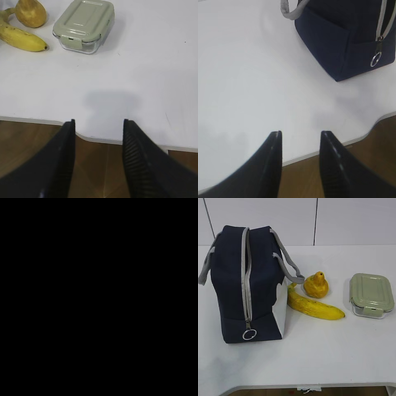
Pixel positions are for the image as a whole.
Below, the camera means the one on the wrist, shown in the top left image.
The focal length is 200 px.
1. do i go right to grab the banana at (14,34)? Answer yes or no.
No
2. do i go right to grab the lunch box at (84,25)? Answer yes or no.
No
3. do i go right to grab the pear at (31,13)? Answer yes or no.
No
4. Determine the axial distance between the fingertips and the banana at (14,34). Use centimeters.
35.7 cm.
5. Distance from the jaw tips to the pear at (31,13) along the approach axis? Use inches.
Approx. 16.1 in.
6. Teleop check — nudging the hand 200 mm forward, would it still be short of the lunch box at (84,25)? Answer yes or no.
Yes
